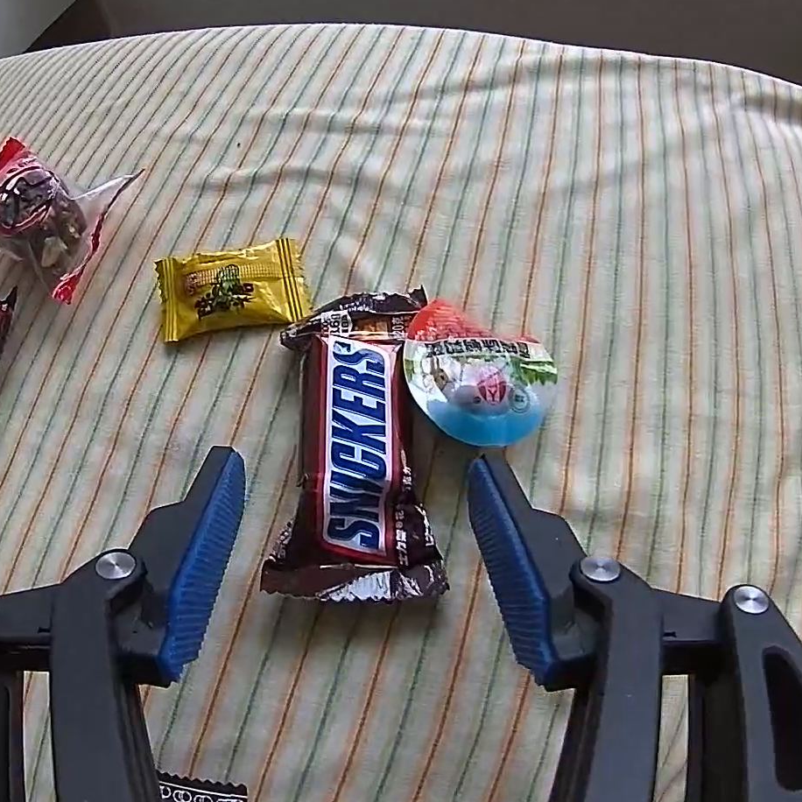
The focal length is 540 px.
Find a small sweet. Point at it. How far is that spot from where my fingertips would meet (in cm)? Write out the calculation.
Where the fingertips would meet: pixel (354, 474), depth ≈ 12.9 cm
Small sweet: pixel (208, 291), depth ≈ 15.8 cm
Ahead = object depth − fingertip depth = 15.8 − 12.9 = 2.9 cm
Right of the fingertips ≈ -4.3 cm
Down from the fingertips ≈ -4.7 cm
Distance = √(ahead² + right² + down²) = √(2.9² + (-4.3)² + (-4.7)²) = 7.0 cm
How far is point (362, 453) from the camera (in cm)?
12.2
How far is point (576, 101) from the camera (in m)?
0.19
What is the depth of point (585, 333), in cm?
14.9
